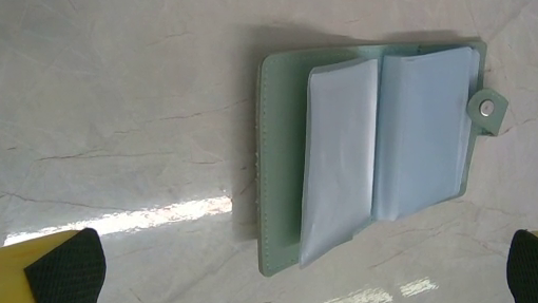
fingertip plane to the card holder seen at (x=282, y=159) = 9.0 centimetres
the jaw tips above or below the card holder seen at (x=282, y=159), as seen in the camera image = below
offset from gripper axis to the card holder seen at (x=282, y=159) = left: 1.0 centimetres; down: 3.7 centimetres
